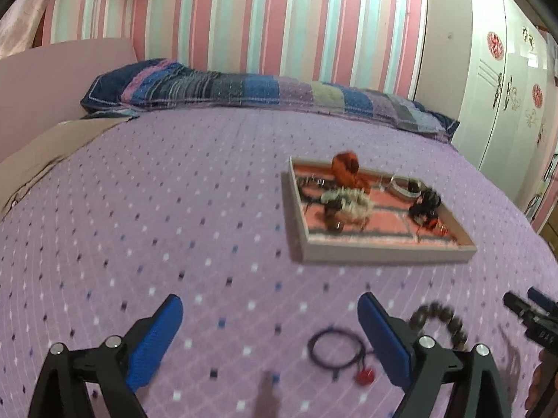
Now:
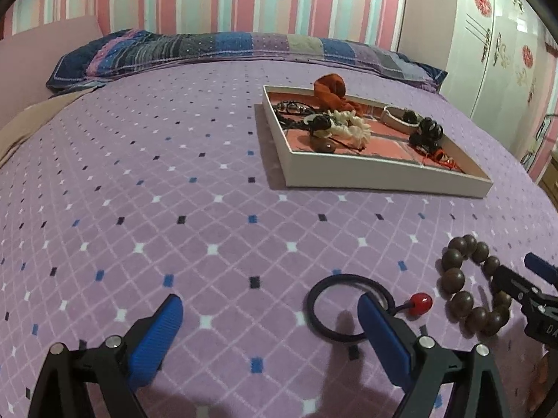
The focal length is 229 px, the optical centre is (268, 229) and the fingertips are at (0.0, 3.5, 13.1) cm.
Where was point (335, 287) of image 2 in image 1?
[329, 334]
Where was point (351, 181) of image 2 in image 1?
[352, 258]
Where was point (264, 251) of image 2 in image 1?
[285, 309]
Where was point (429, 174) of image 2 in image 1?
[416, 251]
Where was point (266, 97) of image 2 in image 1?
[291, 170]
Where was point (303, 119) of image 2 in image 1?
[320, 197]
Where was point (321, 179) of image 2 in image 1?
[329, 257]
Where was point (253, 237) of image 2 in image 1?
[278, 299]
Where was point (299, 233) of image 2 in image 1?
[309, 298]
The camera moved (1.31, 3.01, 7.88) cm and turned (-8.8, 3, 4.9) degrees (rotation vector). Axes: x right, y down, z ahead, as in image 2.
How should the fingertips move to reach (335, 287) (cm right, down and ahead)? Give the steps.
Same point in image 1: (329, 334)
Lens distortion: too large to triangulate
Depth ≈ 13.3 cm
Right of the camera ≈ 4.1 cm
Down from the camera ≈ 3.6 cm
From the fingertips = (right, down, depth) - fingertips = (4.1, 3.6, 13.3) - (0.0, 3.5, 13.1) = (4.1, 0.1, 0.2) cm
Would the fingertips close on that exact spot? maybe
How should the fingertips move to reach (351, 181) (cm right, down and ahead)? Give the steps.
Same point in image 1: (352, 258)
Lens distortion: too large to triangulate
Depth ≈ 19.3 cm
Right of the camera ≈ 7.5 cm
Down from the camera ≈ -4.3 cm
From the fingertips = (right, down, depth) - fingertips = (7.5, -4.3, 19.3) - (0.0, 3.5, 13.1) = (7.5, -7.8, 6.2) cm
Would the fingertips close on that exact spot? no
